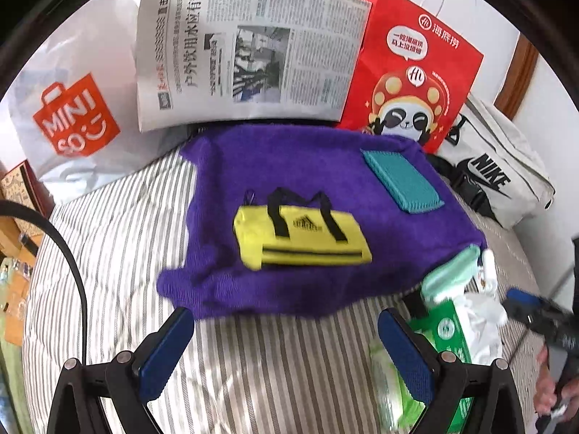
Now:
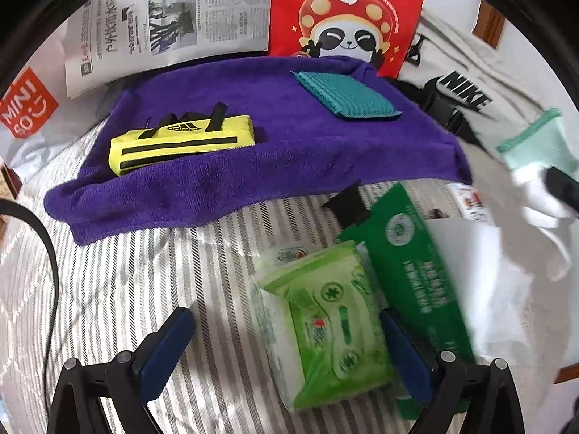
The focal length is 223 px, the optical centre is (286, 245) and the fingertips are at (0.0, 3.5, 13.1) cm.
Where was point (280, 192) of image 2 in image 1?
[378, 292]
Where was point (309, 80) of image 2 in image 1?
[378, 166]
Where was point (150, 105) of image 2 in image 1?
[232, 164]
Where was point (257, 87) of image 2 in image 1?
[332, 162]
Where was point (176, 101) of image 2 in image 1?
[259, 165]
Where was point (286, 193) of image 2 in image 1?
[381, 292]
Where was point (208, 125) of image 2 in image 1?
[325, 224]
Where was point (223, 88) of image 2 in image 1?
[303, 158]
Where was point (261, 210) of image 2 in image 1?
[365, 308]
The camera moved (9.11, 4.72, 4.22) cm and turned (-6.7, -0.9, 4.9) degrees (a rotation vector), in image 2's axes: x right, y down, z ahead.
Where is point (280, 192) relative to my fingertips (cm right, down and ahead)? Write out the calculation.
Same point in image 1: (378, 292)
Lens distortion: too large to triangulate
Depth by eye: about 14.4 cm
Right of the camera = (x - centre x) * depth / focal length = (280 - 286) * 14.4 / 223 = -0.4 cm
Down from the camera = (y - centre y) * depth / focal length = (192 - 245) * 14.4 / 223 = -3.4 cm
From the fingertips = (right, down, depth) - fingertips = (-0.4, -3.4, 14.4) - (0.0, 3.5, 13.1) = (-0.4, -6.9, 1.3) cm
Between the fingers? no
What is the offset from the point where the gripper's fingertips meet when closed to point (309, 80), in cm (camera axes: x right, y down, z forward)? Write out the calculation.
Same point in image 1: (378, 166)
Lens distortion: too large to triangulate
Depth by eye: about 21.0 cm
Right of the camera: about 2.7 cm
Down from the camera: about -19.5 cm
From the fingertips = (right, down, depth) - fingertips = (2.7, -19.5, 21.0) - (0.0, 3.5, 13.1) = (2.7, -23.0, 7.9) cm
Between the fingers? no
